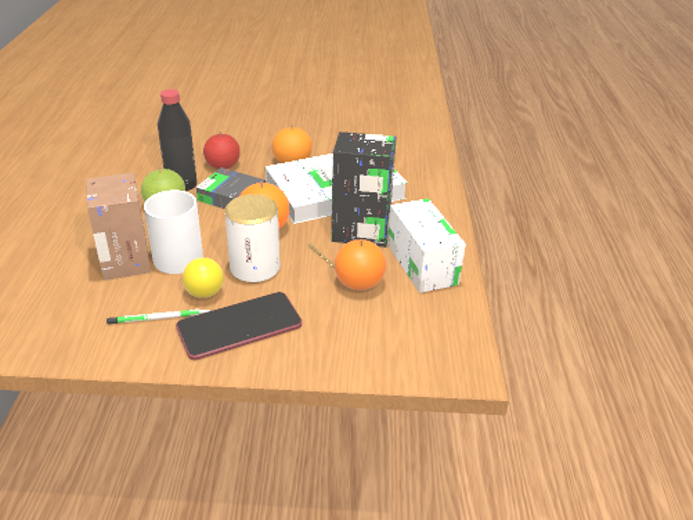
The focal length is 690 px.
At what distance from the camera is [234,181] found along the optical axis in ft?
3.826

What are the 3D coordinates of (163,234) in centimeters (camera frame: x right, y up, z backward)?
(-25.8, 3.6, -96.7)

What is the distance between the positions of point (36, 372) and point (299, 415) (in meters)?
1.081

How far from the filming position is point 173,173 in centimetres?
111.8

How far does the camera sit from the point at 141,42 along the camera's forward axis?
1758mm

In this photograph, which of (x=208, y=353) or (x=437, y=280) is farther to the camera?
(x=437, y=280)

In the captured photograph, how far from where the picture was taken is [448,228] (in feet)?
3.250

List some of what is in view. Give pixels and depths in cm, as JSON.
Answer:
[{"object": "phone", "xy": [237, 325], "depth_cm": 91.5}, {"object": "can", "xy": [252, 238], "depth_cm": 94.6}, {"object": "box", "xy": [118, 226], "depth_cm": 94.7}]

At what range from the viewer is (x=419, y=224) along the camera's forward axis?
997 mm

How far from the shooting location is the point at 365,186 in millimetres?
1014

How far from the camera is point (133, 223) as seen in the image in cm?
95.2

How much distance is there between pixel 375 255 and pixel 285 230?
206 mm

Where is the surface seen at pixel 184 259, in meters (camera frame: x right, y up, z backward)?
(-0.236, 0.001, -1.000)

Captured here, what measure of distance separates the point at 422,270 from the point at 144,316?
0.385 metres

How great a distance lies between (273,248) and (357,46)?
0.960m

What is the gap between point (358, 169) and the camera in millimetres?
999

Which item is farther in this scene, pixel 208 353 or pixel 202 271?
pixel 202 271
